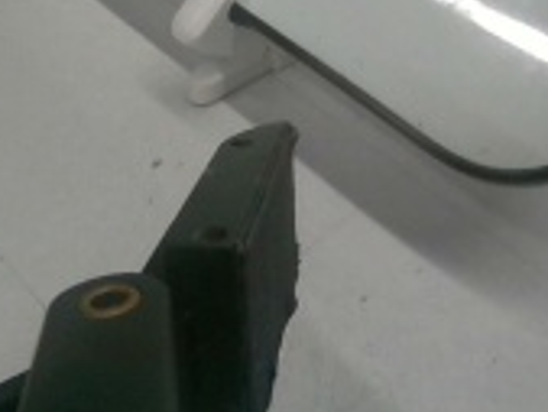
**What's the z-distance of the surface at column 390, row 313 from the camera?**
17.0 cm.

**How far does the surface at column 30, row 339 lie from the point of view of this shot?**
17.5 cm.

**Compute the depth of the surface at column 475, row 21 in camera coordinates.**
15.7 cm.

**Which is the closer of the two, the surface at column 59, row 244 or the surface at column 406, row 384?**
The surface at column 406, row 384.

**Find the depth of the surface at column 462, row 102.**
15.8 cm.

**Along the viewing direction, how far away is the surface at column 429, row 66?**
16.3 cm.

